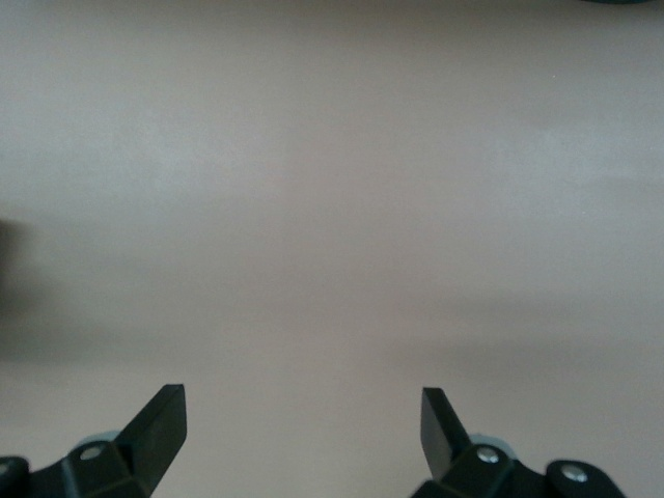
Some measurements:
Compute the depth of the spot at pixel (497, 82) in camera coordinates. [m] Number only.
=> 0.549
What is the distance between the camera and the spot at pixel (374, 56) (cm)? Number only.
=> 54.9
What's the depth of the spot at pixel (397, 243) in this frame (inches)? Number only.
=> 22.5
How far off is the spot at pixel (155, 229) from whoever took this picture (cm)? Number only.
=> 57.3
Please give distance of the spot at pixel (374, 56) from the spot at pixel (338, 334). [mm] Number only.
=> 393
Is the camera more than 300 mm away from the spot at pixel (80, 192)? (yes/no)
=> Yes
